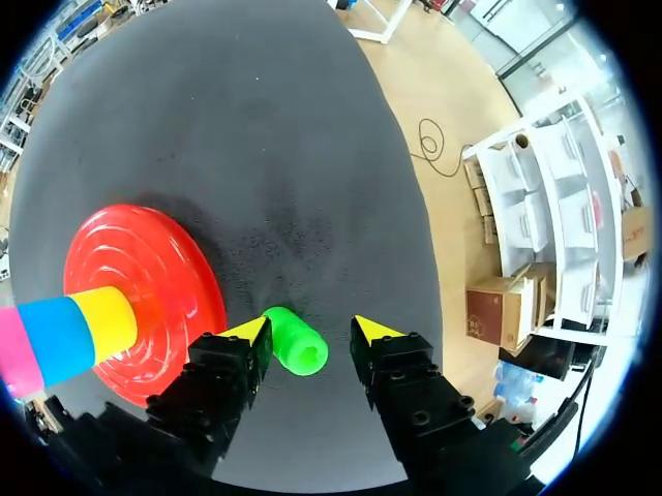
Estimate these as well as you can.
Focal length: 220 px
How much farther away does the spot at pixel (460, 350) sit than the spot at pixel (252, 116)? Tell me briefly.
886mm farther.
What is the Euclidean distance between the spot at pixel (252, 116) and the spot at pixel (460, 350)? Tell me briefly.
1519mm
What is the Euclidean distance between the spot at pixel (473, 283) and the spot at pixel (233, 145)? Tell me briefly.
I get 1389mm.
The spot at pixel (433, 150) is how far from the camera? Tell me briefly.
Maybe 1060mm.
What is the true 3D distance from the spot at pixel (292, 278) to the spot at pixel (361, 301)? Tell me briefly.
My estimate is 53mm.
